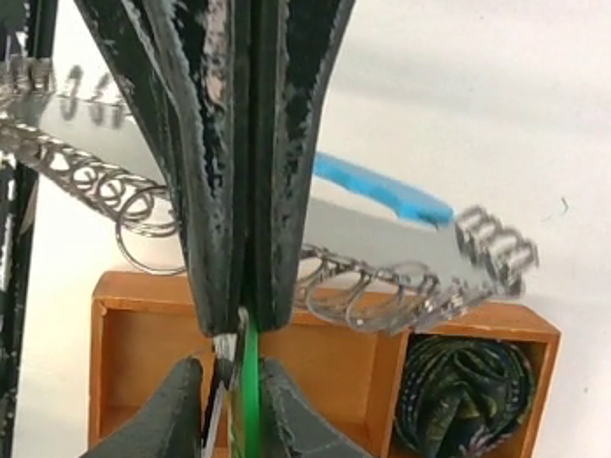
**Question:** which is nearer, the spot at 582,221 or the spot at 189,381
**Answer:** the spot at 189,381

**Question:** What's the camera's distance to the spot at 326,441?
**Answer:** around 9.5cm

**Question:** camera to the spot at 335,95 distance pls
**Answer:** around 39.4cm

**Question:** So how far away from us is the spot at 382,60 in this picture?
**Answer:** around 39.3cm

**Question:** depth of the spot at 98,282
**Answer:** around 37.6cm

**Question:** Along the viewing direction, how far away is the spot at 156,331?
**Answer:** around 40.6cm

